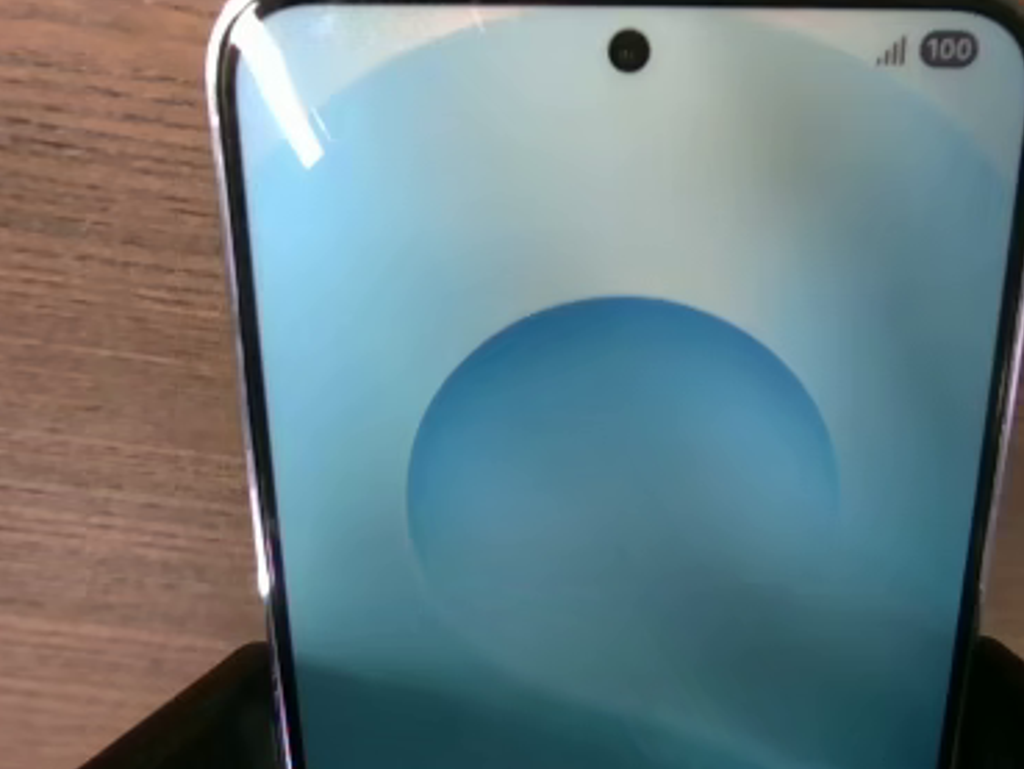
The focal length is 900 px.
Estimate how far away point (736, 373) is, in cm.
8.1
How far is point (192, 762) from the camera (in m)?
0.072
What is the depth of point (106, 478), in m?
0.142
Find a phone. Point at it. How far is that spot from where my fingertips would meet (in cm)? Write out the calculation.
Where the fingertips would meet: pixel (611, 693), depth ≈ 9.5 cm
Phone: pixel (634, 209), depth ≈ 7.6 cm
Ahead = object depth − fingertip depth = 7.6 − 9.5 = -1.9 cm
Right of the fingertips ≈ 0.2 cm
Down from the fingertips ≈ -4.8 cm
Total distance = √(ahead² + right² + down²) = √((-1.9)² + 0.2² + (-4.8)²) = 5.2 cm
